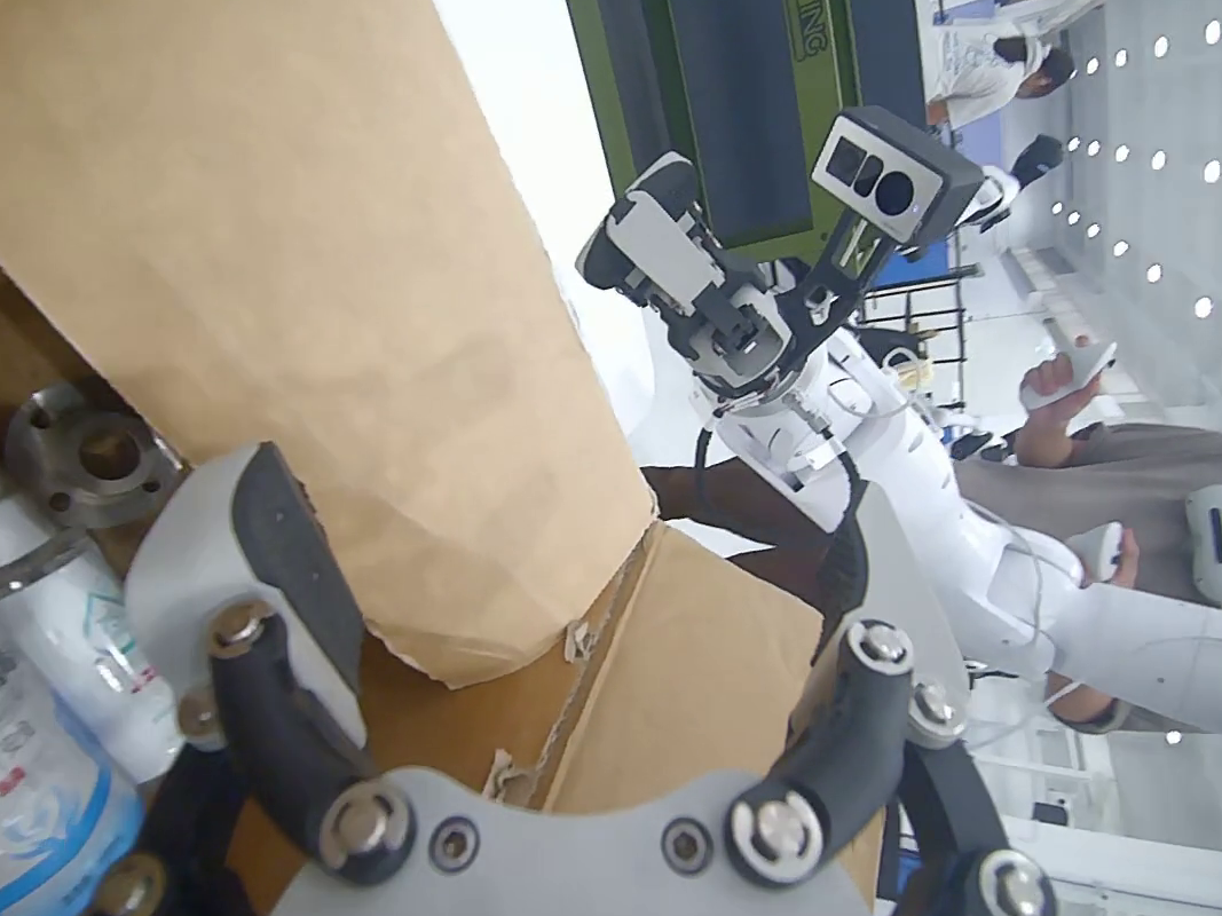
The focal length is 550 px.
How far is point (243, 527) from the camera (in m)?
0.09
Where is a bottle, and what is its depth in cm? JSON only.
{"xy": [48, 582], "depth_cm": 16.7}
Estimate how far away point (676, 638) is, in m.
0.22
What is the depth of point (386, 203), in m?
0.14
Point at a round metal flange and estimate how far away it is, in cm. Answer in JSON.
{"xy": [99, 468], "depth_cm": 19.8}
